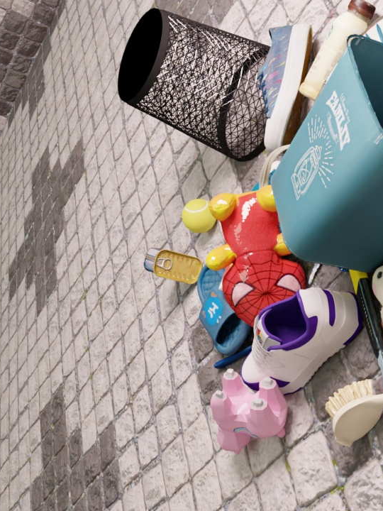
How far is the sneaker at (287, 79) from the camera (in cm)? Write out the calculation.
Opposite edges: (290, 25), (270, 151)
Actual size across the line of sight ≈ 21.0 cm
Size in pixels = √((290 - 270)² + (151 - 25)²) = 128 px
Focal length ≈ 650 px
Depth = focal length × actual size / size in pixels = 650 × 21.0 / 128 = 106.6 cm
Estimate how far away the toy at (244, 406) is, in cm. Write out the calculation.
Opposite edges: (234, 370), (234, 453)
Actual size across the line of sight ≈ 12.2 cm
Size in pixels = 453 - 370 = 83 px
Depth = focal length × actual size / size in pixels = 650 × 12.2 / 83 = 95.5 cm
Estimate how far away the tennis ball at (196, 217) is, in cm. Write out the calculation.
Opposite edges: (199, 198), (199, 233)
Actual size across the line of sight ≈ 6.7 cm
Size in pixels = 233 - 198 = 35 px
Depth = focal length × actual size / size in pixels = 650 × 6.7 / 35 = 124.4 cm
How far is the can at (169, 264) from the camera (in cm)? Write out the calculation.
Opposite edges: (145, 257), (200, 272)
Actual size across the line of sight ≈ 11.0 cm
Size in pixels = √((200 - 145)² + (272 - 257)²) = 57 px
Depth = focal length × actual size / size in pixels = 650 × 11.0 / 57 = 125.4 cm
